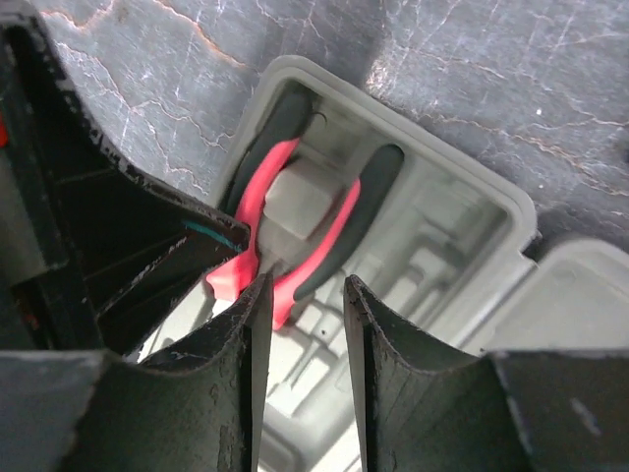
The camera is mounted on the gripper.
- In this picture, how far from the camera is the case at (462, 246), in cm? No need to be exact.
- 17 centimetres.
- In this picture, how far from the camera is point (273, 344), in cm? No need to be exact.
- 20 centimetres.
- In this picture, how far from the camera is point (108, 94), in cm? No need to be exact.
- 21 centimetres.
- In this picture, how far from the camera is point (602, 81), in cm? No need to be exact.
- 14 centimetres.
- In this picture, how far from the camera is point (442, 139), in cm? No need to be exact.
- 16 centimetres.
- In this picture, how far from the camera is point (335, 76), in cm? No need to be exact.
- 15 centimetres.
